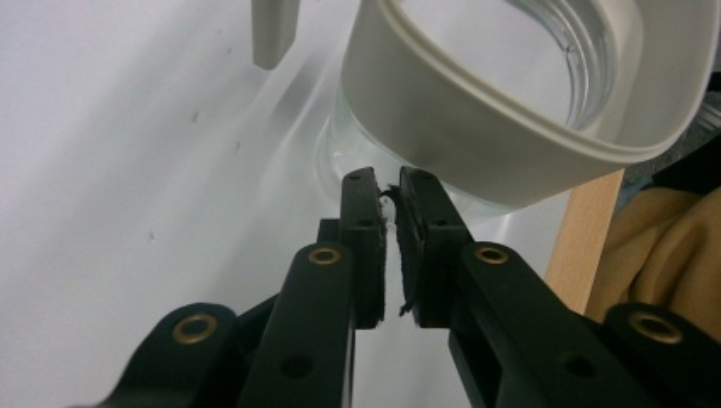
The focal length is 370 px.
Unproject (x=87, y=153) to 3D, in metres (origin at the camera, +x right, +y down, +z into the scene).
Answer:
(-0.111, -0.021, 0.149)

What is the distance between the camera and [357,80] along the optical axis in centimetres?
8.2

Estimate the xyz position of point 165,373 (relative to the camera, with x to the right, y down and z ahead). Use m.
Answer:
(-0.027, 0.024, 0.051)

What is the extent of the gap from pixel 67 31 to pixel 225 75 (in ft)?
0.224

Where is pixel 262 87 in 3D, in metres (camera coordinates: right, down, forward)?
(-0.045, -0.054, 0.171)

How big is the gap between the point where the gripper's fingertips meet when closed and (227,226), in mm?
77

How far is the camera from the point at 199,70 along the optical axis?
167 millimetres

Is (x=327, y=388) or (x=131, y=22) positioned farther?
(x=131, y=22)

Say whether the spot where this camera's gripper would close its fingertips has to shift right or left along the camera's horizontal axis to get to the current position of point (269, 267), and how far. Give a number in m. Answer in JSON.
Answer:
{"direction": "left", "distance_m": 0.047}

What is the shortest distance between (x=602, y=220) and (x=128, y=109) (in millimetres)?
236

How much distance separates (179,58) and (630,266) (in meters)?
0.295

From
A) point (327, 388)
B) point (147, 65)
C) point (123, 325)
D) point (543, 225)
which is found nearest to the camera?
point (327, 388)

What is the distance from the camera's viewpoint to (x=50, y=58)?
6.11 inches

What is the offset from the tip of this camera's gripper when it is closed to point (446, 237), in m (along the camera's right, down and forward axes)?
(0.008, 0.005, -0.033)

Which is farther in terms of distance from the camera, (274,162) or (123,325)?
(274,162)

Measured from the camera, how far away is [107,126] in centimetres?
15.3

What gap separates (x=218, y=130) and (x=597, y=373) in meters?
0.157

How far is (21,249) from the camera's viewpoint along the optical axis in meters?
0.136

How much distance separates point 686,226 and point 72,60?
353 mm

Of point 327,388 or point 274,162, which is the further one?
point 274,162

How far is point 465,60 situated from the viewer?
0.197 m

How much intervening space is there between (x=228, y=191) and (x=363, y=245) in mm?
94

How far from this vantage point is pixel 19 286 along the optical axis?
0.133 metres

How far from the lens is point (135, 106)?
0.516 ft

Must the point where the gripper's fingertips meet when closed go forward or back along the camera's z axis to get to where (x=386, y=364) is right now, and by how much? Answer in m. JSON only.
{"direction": "forward", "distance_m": 0.040}

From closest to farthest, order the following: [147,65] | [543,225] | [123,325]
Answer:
1. [123,325]
2. [147,65]
3. [543,225]

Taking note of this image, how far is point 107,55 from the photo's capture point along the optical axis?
0.526 feet
